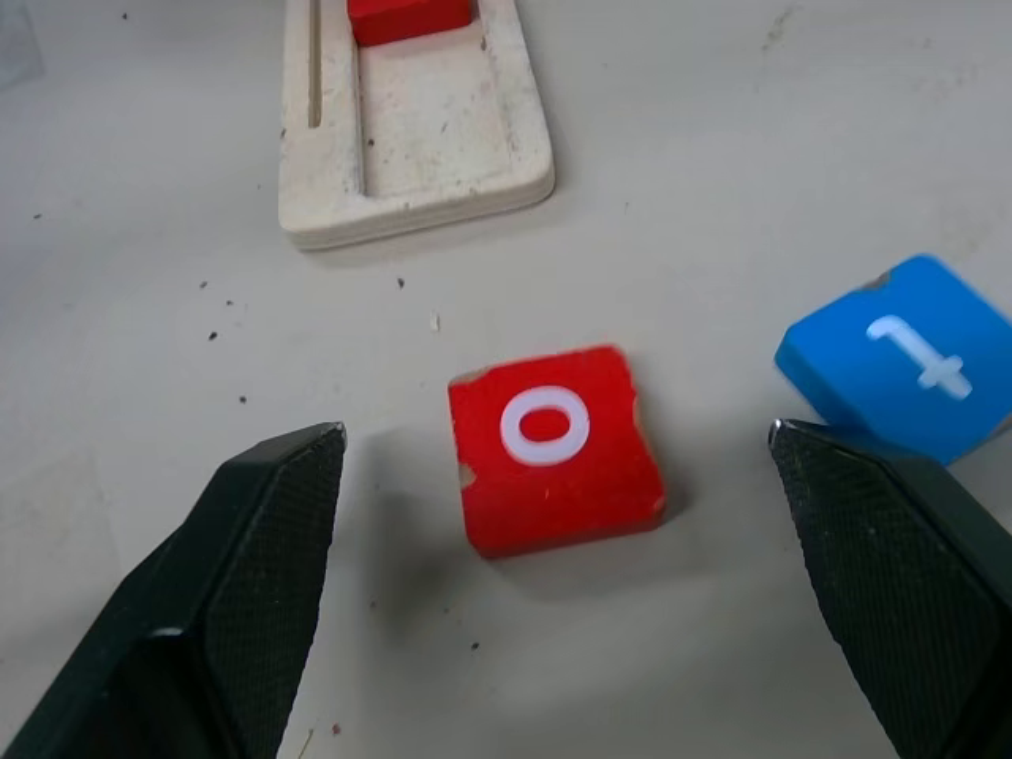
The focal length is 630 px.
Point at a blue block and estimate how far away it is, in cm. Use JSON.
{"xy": [905, 359], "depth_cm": 10.6}
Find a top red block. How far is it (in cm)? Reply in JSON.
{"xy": [385, 24], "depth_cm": 16.9}
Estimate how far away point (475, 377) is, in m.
0.11
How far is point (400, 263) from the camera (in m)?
0.14
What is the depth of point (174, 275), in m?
0.15
